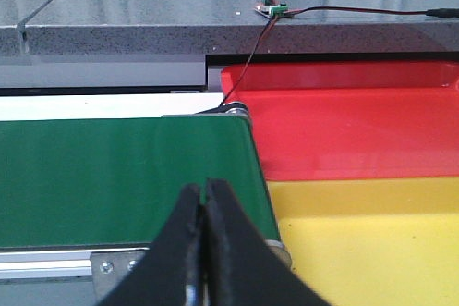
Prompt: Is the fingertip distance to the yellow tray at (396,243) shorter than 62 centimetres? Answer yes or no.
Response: yes

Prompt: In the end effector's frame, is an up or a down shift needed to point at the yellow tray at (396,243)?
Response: down

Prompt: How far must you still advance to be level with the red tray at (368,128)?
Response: approx. 35.5 centimetres

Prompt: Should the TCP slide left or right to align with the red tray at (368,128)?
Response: right

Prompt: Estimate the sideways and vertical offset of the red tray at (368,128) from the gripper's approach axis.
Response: 18.4 centimetres to the right, 14.0 centimetres down

